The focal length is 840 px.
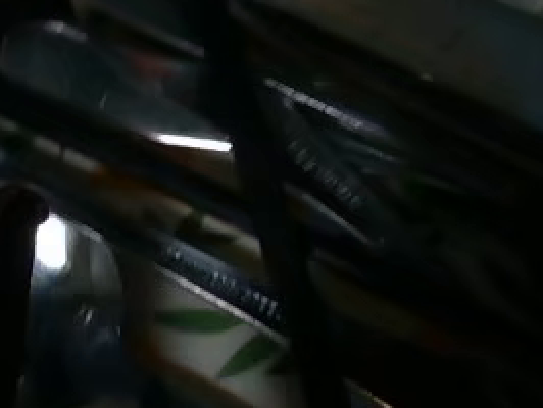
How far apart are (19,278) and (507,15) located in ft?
0.258

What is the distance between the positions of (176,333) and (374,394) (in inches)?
1.14

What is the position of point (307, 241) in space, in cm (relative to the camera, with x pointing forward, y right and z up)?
(12.3, 0.5, -0.5)

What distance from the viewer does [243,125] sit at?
0.413 ft

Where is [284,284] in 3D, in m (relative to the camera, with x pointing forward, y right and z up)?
(0.122, 0.002, -0.011)

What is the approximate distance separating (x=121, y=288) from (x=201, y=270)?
0.012 metres

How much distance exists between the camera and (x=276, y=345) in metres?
0.122

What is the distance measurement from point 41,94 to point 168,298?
0.043 meters

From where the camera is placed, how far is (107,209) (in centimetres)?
12.7

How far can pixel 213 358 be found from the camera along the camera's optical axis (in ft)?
0.404

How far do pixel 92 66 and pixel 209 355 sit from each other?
5.2 centimetres

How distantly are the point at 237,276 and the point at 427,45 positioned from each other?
44mm

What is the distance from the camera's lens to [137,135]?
0.427 ft

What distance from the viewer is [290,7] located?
12.6cm

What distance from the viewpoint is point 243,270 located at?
124 millimetres

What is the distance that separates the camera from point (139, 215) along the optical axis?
4.97 inches

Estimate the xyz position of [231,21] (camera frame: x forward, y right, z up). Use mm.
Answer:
(127, -6, 28)

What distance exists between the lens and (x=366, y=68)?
125 millimetres
